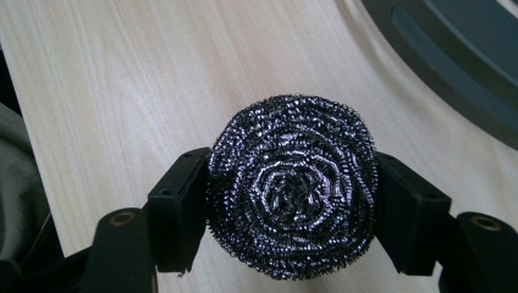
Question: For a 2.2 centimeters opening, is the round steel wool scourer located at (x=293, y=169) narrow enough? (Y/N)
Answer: N.

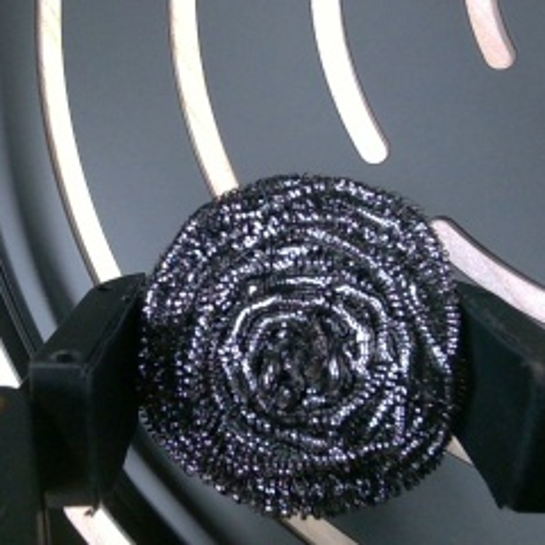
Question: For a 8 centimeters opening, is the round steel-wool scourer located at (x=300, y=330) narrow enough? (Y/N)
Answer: Y.

